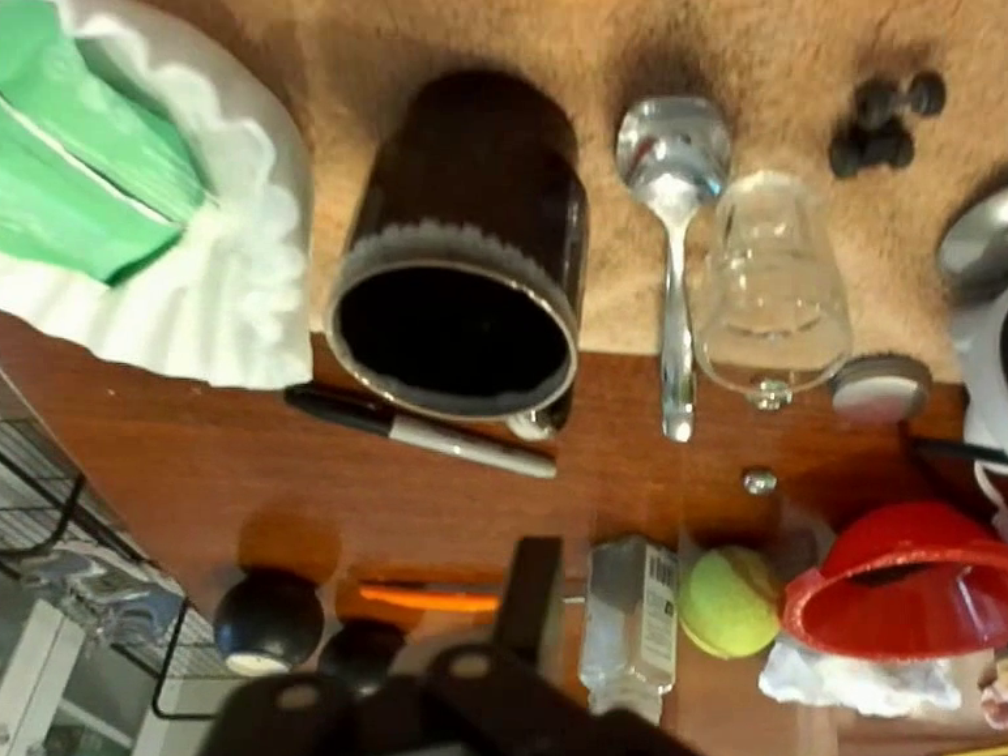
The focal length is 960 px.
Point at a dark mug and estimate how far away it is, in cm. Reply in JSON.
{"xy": [456, 295], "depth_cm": 30.2}
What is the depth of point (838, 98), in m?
0.30
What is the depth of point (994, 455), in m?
0.39
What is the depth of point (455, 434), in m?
0.47
